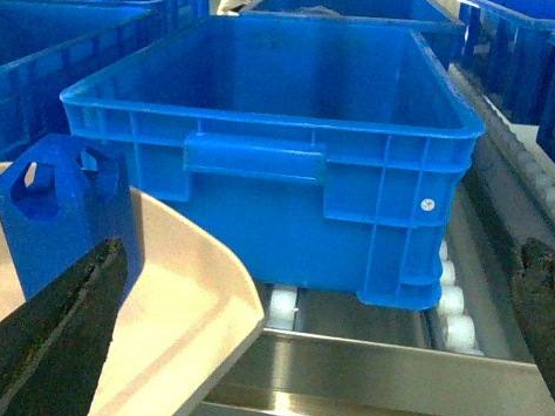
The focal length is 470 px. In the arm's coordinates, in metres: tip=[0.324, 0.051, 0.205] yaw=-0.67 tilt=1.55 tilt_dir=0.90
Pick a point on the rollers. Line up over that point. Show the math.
Rollers: at (451, 309)
Going straight down, the gripper lands: below the image
Error right in the image ~ 0.149 m
Error up in the image ~ 0.202 m
Image right, in the arm's axes = (cos(yaw), sin(yaw)) = (cos(-0.67), sin(-0.67)) = (0.784, -0.621)
Image up, in the arm's axes = (-sin(yaw), cos(yaw)) = (0.621, 0.784)
Move = error right * image right + error up * image up = 0.149 * (0.784, -0.621) + 0.202 * (0.621, 0.784) = (0.242, 0.066) m
New position = tip + move = (0.324, 0.051) + (0.242, 0.066) = (0.566, 0.117) m
Distance to move = sqrt(0.242**2 + 0.066**2) = 0.251 m
Lined up to begin with (within 0.02 m)? 0.251 >= 0.02, so no
